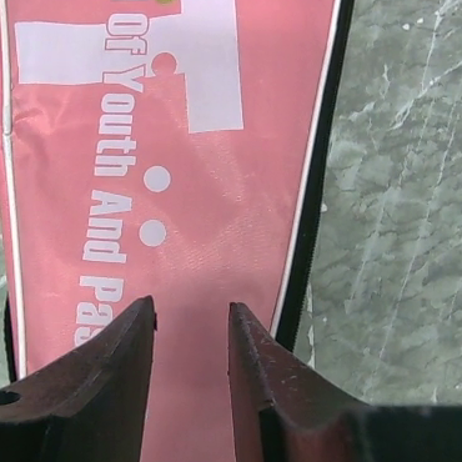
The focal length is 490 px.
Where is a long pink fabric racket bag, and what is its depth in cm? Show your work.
Location: (164, 81)
Opposite edges: (5, 250), (311, 250)
Size in pixels = 311 - 5 = 306 px
Physical size ~ 14.0 cm
Distance = focal length * physical size / size in pixels = 490 * 14.0 / 306 = 22.4 cm
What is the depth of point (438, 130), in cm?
28.7
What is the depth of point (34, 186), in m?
0.215
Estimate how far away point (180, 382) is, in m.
0.210
